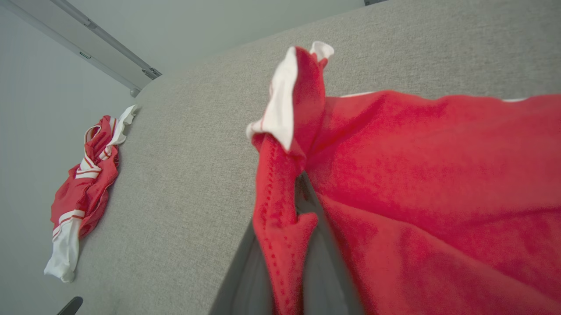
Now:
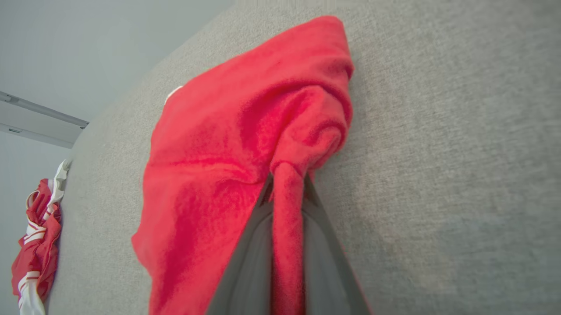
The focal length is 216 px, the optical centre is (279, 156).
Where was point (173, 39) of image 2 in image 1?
[271, 13]
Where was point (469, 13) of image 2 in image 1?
out of view
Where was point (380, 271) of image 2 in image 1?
out of view
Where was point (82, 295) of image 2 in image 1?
[131, 262]
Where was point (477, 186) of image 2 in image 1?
out of view
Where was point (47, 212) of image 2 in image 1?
[104, 152]
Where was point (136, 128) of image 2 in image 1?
[237, 106]
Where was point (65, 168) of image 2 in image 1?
[133, 113]
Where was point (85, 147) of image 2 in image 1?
[161, 100]
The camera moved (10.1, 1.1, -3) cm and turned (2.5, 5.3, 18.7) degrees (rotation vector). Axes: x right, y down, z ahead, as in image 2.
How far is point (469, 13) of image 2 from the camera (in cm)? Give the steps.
In image 1: out of view, so can't triangulate
Depth by eye ~ 10.6 cm
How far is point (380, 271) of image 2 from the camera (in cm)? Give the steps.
In image 1: out of view, so can't triangulate
Depth by eye ~ 9.8 cm
